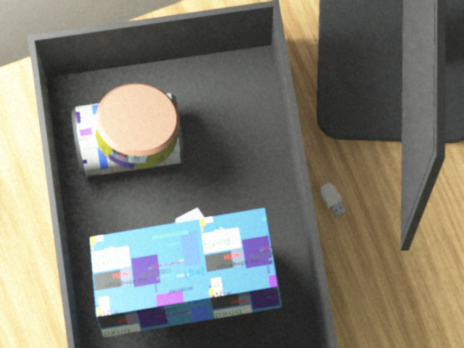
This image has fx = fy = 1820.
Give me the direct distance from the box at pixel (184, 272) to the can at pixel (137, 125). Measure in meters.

0.16 metres

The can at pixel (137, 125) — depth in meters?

1.83 metres

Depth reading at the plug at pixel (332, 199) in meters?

1.92 metres

